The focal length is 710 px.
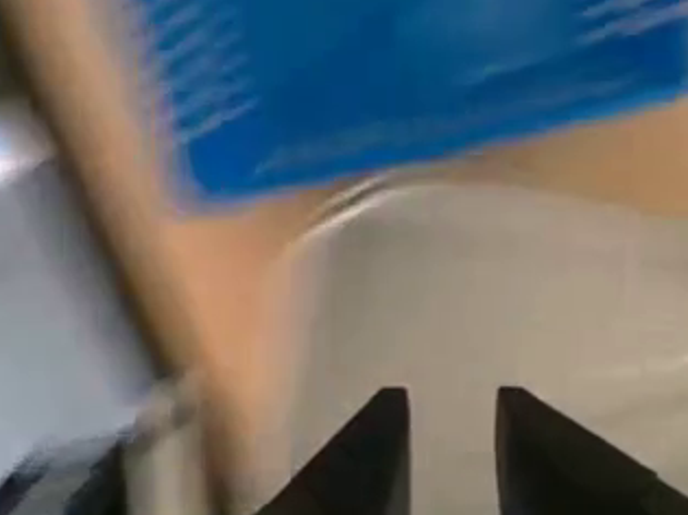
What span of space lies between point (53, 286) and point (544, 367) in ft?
0.728

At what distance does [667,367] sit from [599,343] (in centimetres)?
3.5

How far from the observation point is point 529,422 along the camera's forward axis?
0.290ft

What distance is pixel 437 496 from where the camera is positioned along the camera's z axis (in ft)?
1.079

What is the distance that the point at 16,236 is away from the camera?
316mm

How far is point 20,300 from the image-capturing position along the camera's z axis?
1.069 ft

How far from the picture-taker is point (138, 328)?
12.82 inches

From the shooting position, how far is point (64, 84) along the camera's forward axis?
0.293m

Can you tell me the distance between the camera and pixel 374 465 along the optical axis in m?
0.076

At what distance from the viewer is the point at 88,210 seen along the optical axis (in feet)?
1.020

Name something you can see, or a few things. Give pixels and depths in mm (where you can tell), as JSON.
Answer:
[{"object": "translucent white basket", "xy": [682, 413], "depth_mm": 313}, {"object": "bright blue basket", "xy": [418, 42]}]

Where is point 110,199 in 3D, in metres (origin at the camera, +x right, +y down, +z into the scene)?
(-0.098, -0.024, 0.309)

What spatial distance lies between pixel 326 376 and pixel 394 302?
0.048 meters

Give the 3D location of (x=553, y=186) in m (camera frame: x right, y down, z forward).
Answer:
(0.087, -0.029, 0.289)

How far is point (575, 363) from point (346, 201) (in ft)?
0.409
